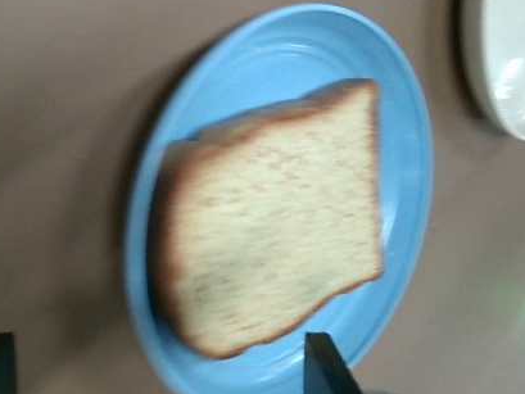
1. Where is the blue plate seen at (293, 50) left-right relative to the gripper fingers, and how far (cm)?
Right: 5.9 centimetres
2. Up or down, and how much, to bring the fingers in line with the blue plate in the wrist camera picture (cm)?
Up: 10.6 centimetres
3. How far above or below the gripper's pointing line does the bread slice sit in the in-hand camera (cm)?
Up: 3.0 centimetres
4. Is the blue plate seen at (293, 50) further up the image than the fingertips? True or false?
True
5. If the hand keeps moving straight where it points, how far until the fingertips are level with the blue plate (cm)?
Around 8.5 centimetres
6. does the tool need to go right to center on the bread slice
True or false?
True
